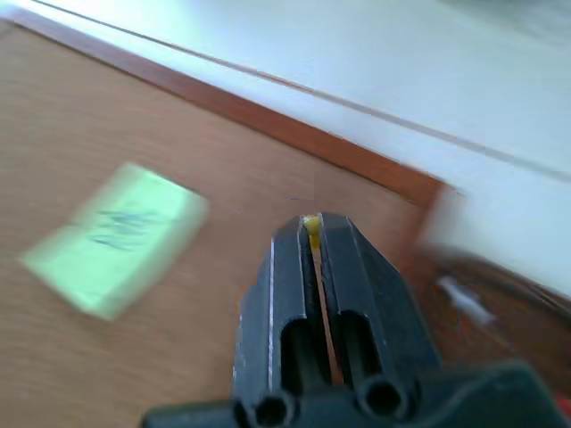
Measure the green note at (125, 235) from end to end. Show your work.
Physical span ~ 7.9 cm
Edges: (61, 293), (180, 186)
Span in pixels = sqrt((180 - 61)**2 + (293 - 186)**2) = 160 px
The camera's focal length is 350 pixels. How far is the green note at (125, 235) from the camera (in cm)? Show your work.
Distance = focal length * physical span / span in pixels = 350 * 7.9 / 160 = 17.3 cm
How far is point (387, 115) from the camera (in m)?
0.211
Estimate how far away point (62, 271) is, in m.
0.176
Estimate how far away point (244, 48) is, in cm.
25.3
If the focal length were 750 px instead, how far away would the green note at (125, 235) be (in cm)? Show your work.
Distance = focal length * physical span / span in pixels = 750 * 7.9 / 160 = 37.0 cm
